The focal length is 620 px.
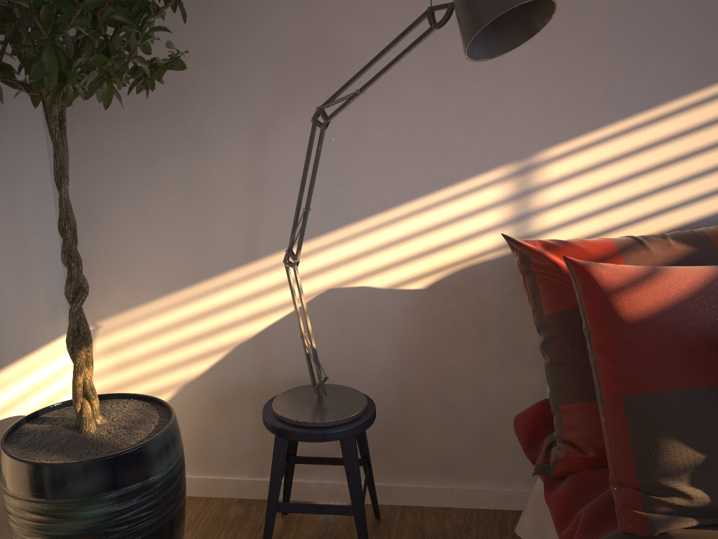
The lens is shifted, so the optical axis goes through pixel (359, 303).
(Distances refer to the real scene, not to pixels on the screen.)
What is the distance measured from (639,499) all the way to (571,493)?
26cm

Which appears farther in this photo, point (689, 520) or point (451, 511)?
point (451, 511)

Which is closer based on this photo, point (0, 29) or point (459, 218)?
point (0, 29)

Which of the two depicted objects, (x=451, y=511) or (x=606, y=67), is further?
(x=451, y=511)

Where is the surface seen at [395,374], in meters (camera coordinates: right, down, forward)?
(0.12, 0.24, 2.08)

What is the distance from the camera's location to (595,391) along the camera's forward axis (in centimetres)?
153

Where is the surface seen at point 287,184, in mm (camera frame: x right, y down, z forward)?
(-226, -375, 1950)

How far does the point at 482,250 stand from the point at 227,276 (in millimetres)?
830

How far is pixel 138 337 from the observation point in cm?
213

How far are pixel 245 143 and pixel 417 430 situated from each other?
110 cm

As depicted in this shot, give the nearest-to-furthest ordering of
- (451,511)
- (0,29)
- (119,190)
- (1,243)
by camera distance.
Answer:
(0,29), (1,243), (119,190), (451,511)

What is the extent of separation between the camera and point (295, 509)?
1.76 m

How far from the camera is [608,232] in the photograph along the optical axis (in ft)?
6.23

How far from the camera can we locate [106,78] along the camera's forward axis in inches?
52.6

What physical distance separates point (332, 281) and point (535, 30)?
991mm

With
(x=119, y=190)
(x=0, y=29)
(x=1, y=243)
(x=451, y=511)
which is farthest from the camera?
(x=451, y=511)

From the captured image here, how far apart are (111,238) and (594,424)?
5.16 ft

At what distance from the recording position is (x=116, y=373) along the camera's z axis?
2168 mm

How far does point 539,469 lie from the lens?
5.28ft

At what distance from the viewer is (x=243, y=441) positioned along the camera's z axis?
2.19 meters

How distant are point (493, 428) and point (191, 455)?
3.51 ft

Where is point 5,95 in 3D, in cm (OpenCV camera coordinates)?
(-102, -60, 178)

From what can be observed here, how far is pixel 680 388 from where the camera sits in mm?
1284
